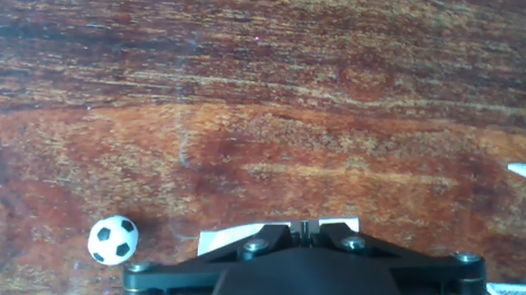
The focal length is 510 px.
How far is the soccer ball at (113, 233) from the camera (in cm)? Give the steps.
Physical span ≈ 3.5 cm
Edge pixels: (113, 216), (113, 265)
Span in the image = 265 − 216 = 49 px
Depth = focal length × physical span ÷ span in the image = 510 × 3.5 ÷ 49 = 36.4 cm
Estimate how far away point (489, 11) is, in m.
0.442
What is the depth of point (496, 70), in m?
0.448
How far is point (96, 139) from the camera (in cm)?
39.5
